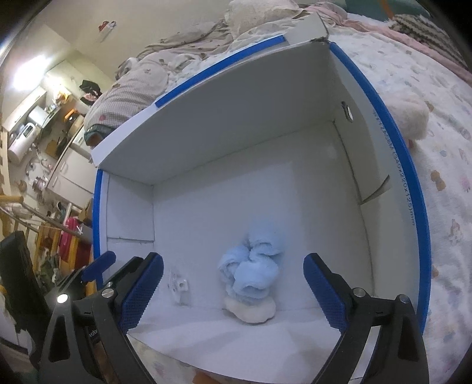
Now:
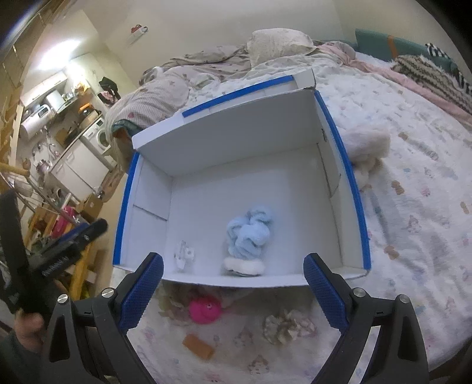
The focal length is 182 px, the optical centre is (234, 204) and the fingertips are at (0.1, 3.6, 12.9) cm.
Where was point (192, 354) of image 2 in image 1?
out of view
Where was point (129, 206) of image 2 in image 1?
[102, 240]
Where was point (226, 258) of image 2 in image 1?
[226, 297]
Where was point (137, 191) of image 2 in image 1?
[107, 219]
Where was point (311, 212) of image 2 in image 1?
[334, 227]
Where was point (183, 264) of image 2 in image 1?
[179, 297]
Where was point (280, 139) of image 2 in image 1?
[282, 119]
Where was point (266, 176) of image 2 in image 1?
[267, 176]
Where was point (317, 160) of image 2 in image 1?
[336, 146]
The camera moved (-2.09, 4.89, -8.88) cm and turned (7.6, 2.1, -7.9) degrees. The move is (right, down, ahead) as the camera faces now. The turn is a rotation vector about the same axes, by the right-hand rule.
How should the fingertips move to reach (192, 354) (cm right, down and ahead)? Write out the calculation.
Match in image 1: out of view, so can't triangulate
Depth by eye ≈ 20.3 cm
Right of the camera ≈ -6.5 cm
Down from the camera ≈ 23.0 cm
Offset = (right, down, depth) − fingertips = (-6.5, 23.0, 20.3) − (0.1, 3.6, 12.9) = (-6.6, 19.4, 7.4) cm
Would closing now pinch that exact spot? no
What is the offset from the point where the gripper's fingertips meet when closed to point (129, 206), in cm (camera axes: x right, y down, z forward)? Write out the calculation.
Match in image 1: (102, 240)
Lens distortion: too large to triangulate
Depth by eye ≈ 28.2 cm
Right of the camera ≈ -18.5 cm
Down from the camera ≈ 0.2 cm
Offset = (right, down, depth) − fingertips = (-18.5, 0.2, 28.2) − (0.1, 3.6, 12.9) = (-18.6, -3.4, 15.3) cm
Would closing now pinch that exact spot? no
